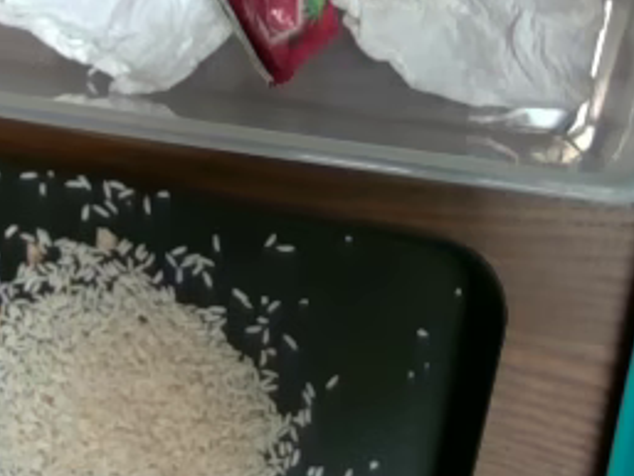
(1) How much distance separates the camera from the surface at [102, 400], in mm?
Solution: 329mm.
(2) In this image, is the surface at [94, 92] over 160mm away from the camera? Reply YES or NO.
Solution: YES.
(3) If you measured straight from the surface at [393, 390] to the surface at [94, 92] with a ruler, what would you get, in mm?
Solution: 160mm.
(4) Give the depth of the surface at [260, 420] relative to the camera. (in mm)
Solution: 320mm.
